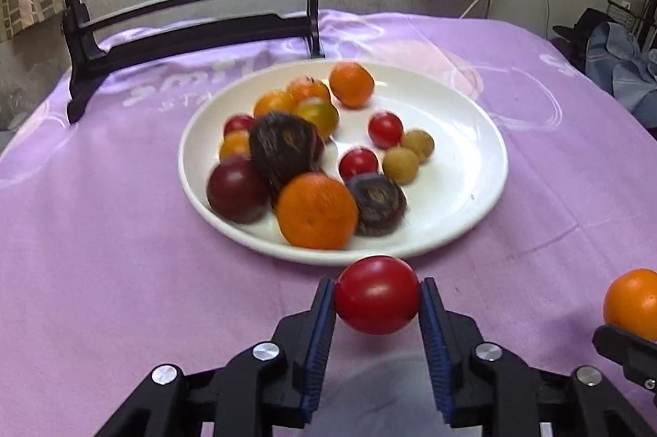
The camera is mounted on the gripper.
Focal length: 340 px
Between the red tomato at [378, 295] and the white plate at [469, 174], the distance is 17.4 cm.
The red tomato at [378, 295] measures 2.9 cm across.
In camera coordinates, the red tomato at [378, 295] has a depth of 10.8 cm.
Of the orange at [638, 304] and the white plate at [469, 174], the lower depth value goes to the orange.
